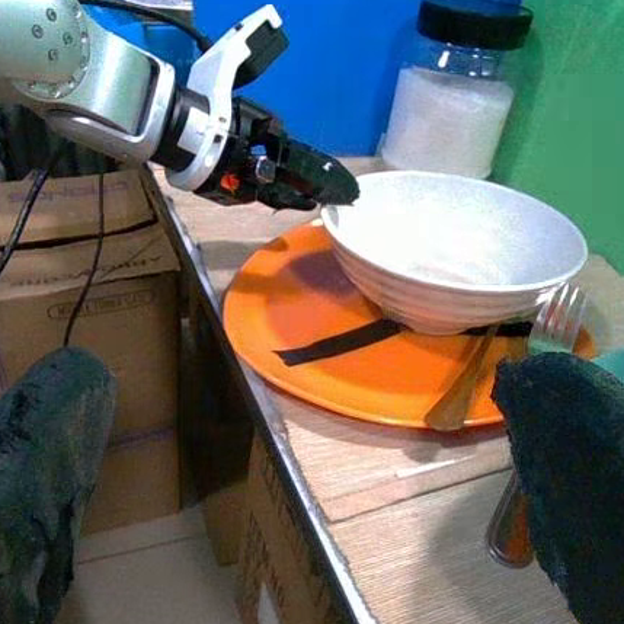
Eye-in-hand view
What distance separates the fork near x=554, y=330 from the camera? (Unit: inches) 13.4 in
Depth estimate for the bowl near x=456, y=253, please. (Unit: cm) 41.5 cm
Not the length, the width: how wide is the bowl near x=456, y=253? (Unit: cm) 14.3 cm
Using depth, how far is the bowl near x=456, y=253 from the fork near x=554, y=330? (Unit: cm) 9.9 cm
